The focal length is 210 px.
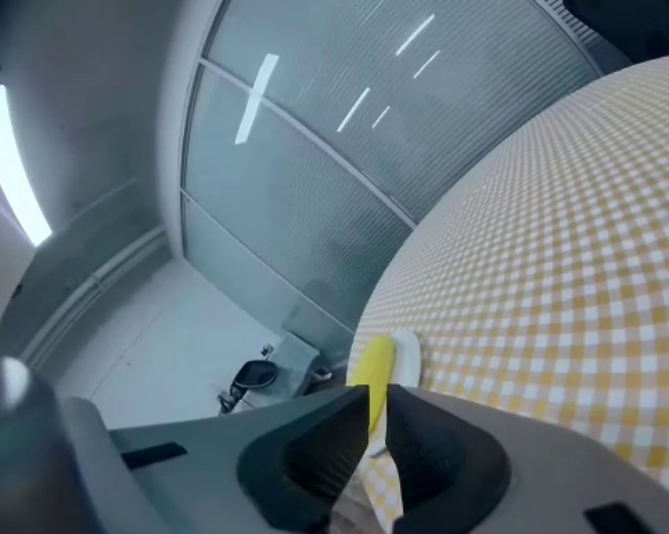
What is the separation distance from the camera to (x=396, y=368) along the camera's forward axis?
24.5 centimetres

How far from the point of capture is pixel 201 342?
216.3cm

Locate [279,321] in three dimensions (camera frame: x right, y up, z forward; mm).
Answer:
(-602, -574, 2209)

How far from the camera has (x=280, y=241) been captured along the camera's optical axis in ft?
4.823

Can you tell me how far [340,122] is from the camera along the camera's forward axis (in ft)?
2.819

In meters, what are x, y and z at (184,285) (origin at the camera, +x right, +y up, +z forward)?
(-1.819, -0.195, 2.357)

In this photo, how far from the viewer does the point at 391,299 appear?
1.449 ft

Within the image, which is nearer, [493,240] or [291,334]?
[493,240]

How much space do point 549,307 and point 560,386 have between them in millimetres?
69

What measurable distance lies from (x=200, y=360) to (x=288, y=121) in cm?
241.0

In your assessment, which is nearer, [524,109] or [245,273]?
[524,109]

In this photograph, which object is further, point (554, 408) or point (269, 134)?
point (269, 134)

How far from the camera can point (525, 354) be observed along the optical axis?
4.23 inches

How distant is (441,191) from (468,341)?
32.90 inches

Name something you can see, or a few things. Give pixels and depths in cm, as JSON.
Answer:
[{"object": "corn", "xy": [373, 365], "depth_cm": 24.6}]

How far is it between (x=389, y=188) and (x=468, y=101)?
1.630ft

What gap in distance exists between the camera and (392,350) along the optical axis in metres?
0.268

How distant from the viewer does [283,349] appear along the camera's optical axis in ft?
6.985
